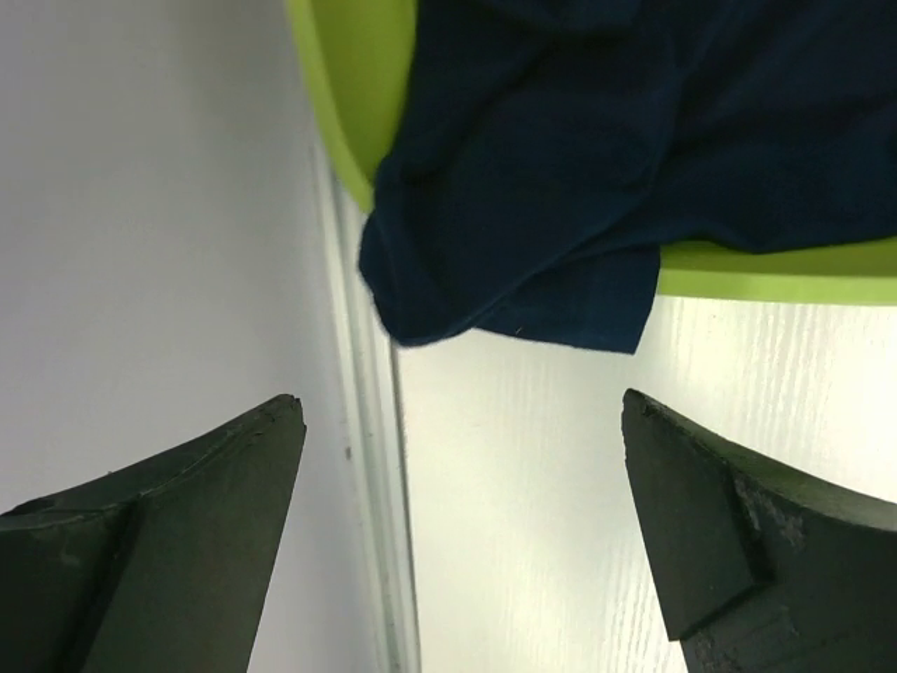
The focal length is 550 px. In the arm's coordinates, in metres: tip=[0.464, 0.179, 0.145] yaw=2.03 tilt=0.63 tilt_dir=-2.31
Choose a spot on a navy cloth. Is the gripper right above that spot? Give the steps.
Navy cloth: pixel (580, 133)
Where the gripper would land: (528, 306)
Error right in the picture ≈ 0.024 m
Error up in the picture ≈ 0.074 m
Picture right, in the arm's axes = (cos(yaw), sin(yaw)) = (cos(2.03), sin(2.03)) = (-0.443, 0.896)
Picture up, in the arm's axes = (-sin(yaw), cos(yaw)) = (-0.896, -0.443)
Move = error right * picture right + error up * picture up = 0.024 * (-0.443, 0.896) + 0.074 * (-0.896, -0.443) = (-0.077, -0.011) m
Goal = tip + move = (0.464, 0.179) + (-0.077, -0.011) = (0.387, 0.168) m
Distance to move = sqrt((-0.077)^2 + (-0.011)^2) = 0.078 m
Lined up (within 0.02 m)? 0.078 >= 0.02, so no
